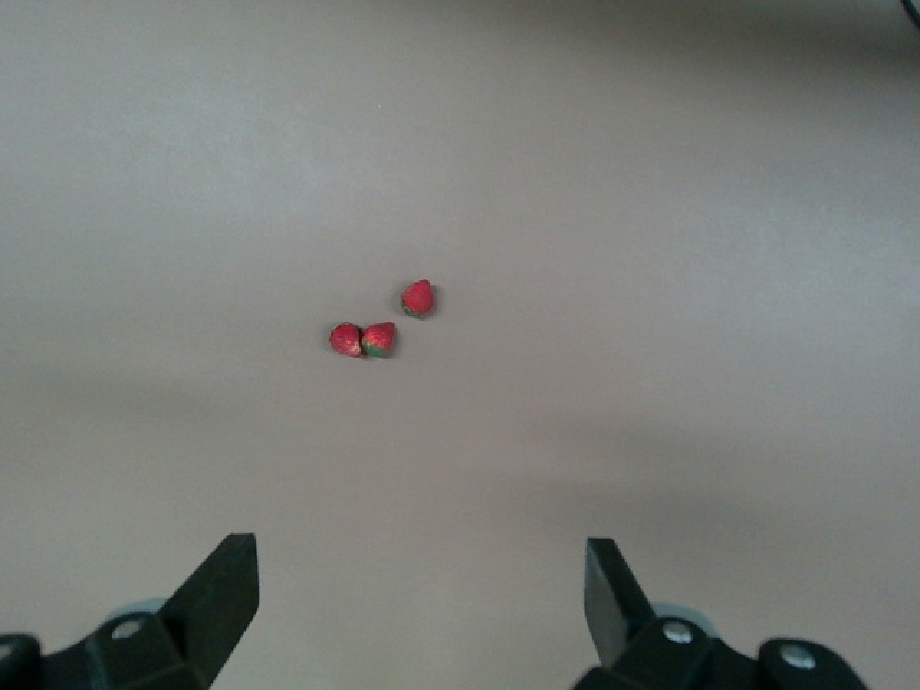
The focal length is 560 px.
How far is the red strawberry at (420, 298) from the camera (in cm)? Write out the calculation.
Actual size ≈ 3.5 cm
Opposite edges: (403, 308), (434, 292)
Apparent size = √((434 − 403)² + (308 − 292)²) = 35 px
Distance = focal length × actual size ÷ apparent size = 560 × 3.5 ÷ 35 = 56.0 cm
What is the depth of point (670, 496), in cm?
60.7
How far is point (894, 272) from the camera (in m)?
0.571
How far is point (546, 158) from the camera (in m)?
0.555
